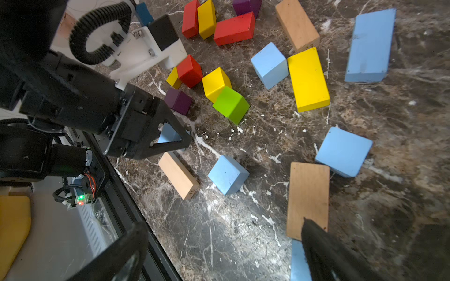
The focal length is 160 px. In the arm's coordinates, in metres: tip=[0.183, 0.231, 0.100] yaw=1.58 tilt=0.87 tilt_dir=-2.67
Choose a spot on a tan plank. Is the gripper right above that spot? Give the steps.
Tan plank: pixel (310, 176)
Where the gripper would land: (264, 211)
Offset right in the picture ~ 0.048 m
Offset up in the picture ~ 0.032 m
Picture right, in the arm's axes = (cos(yaw), sin(yaw)) = (cos(1.58), sin(1.58)) = (-0.009, 1.000)
Picture up, in the arm's axes = (-sin(yaw), cos(yaw)) = (-1.000, -0.009)
Move = offset right * picture right + offset up * picture up = 0.048 * (-0.009, 1.000) + 0.032 * (-1.000, -0.009) = (-0.032, 0.048) m
Target = tip + move = (0.183, 0.231) + (-0.032, 0.048) = (0.151, 0.279) m
Length of the move = sqrt((-0.032)**2 + 0.048**2) = 0.058 m
Lined up (within 0.02 m)? 0.058 >= 0.02, so no
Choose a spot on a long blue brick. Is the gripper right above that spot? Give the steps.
Long blue brick: pixel (374, 24)
Where the gripper would land: (264, 211)
Offset right in the picture ~ 0.119 m
Offset up in the picture ~ 0.161 m
Picture right, in the arm's axes = (cos(yaw), sin(yaw)) = (cos(1.58), sin(1.58)) = (-0.009, 1.000)
Picture up, in the arm's axes = (-sin(yaw), cos(yaw)) = (-1.000, -0.009)
Move = offset right * picture right + offset up * picture up = 0.119 * (-0.009, 1.000) + 0.161 * (-1.000, -0.009) = (-0.162, 0.118) m
Target = tip + move = (0.183, 0.231) + (-0.162, 0.118) = (0.021, 0.349) m
Length of the move = sqrt((-0.162)**2 + 0.118**2) = 0.200 m
Lined up (within 0.02 m)? 0.200 >= 0.02, so no
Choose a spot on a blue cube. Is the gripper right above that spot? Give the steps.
Blue cube: pixel (344, 148)
Where the gripper would land: (264, 211)
Offset right in the picture ~ 0.075 m
Offset up in the picture ~ 0.051 m
Picture right, in the arm's axes = (cos(yaw), sin(yaw)) = (cos(1.58), sin(1.58)) = (-0.009, 1.000)
Picture up, in the arm's axes = (-sin(yaw), cos(yaw)) = (-1.000, -0.009)
Move = offset right * picture right + offset up * picture up = 0.075 * (-0.009, 1.000) + 0.051 * (-1.000, -0.009) = (-0.052, 0.075) m
Target = tip + move = (0.183, 0.231) + (-0.052, 0.075) = (0.131, 0.306) m
Length of the move = sqrt((-0.052)**2 + 0.075**2) = 0.091 m
Lined up (within 0.02 m)? 0.091 >= 0.02, so no
